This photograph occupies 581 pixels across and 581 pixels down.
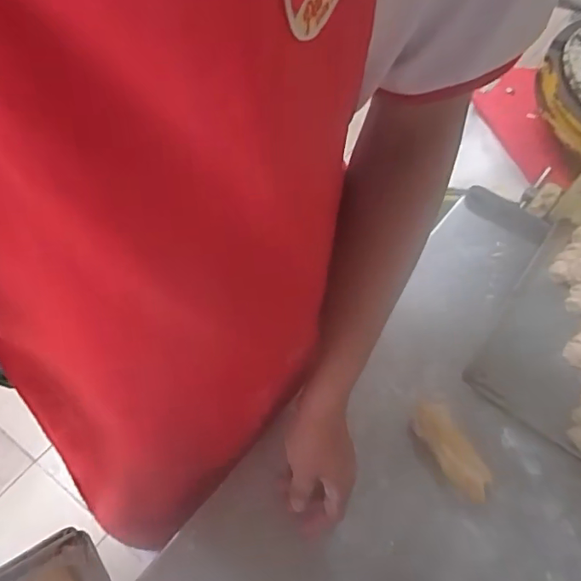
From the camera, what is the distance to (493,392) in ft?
2.092

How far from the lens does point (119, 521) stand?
562mm

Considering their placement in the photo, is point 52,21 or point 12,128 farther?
point 12,128

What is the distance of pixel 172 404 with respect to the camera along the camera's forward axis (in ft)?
1.279

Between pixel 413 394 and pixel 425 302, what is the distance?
0.152 m

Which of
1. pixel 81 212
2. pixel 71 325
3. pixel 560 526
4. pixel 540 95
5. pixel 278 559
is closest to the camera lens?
pixel 81 212

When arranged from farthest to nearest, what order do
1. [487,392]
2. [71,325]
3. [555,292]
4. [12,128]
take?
[555,292]
[487,392]
[71,325]
[12,128]

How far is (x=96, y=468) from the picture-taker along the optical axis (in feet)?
1.604

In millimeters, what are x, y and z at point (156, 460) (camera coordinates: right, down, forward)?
(-133, 169, 453)

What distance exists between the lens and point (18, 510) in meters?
1.168

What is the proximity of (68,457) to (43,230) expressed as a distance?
1.248 feet

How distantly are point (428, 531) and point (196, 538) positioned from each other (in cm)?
26.0

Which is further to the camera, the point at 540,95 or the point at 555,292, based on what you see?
the point at 540,95

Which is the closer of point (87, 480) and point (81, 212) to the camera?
point (81, 212)

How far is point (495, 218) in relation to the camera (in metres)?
0.815

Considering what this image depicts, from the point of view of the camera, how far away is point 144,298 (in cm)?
28.3

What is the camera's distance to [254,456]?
564mm

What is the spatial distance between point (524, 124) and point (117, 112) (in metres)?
1.003

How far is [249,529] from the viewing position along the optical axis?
52.2 cm

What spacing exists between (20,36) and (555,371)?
0.690 meters

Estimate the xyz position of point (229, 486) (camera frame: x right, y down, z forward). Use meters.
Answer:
(-0.073, 0.232, 0.545)

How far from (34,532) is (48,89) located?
4.375ft

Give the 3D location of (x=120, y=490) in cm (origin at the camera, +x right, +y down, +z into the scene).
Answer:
(-18.5, 21.8, 49.2)
